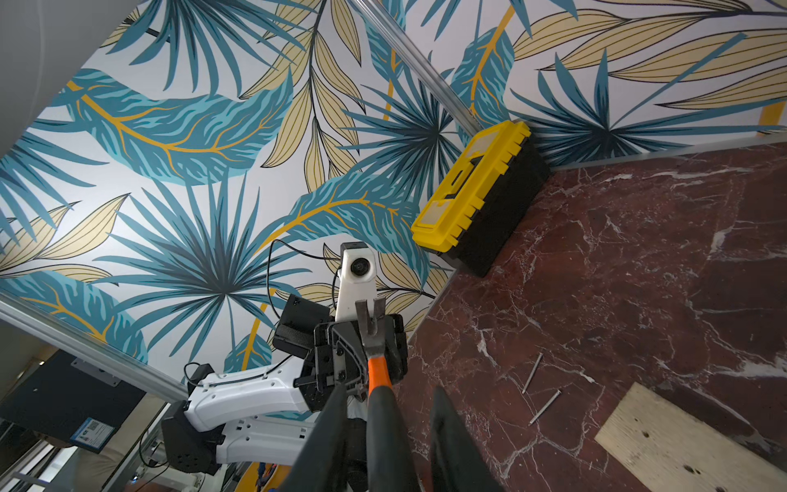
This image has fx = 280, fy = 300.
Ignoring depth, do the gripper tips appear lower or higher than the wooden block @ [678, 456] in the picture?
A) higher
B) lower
A) higher

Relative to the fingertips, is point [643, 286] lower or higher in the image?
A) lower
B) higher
B) higher

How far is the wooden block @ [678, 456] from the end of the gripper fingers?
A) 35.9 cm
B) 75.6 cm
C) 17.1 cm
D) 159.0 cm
A) 35.9 cm

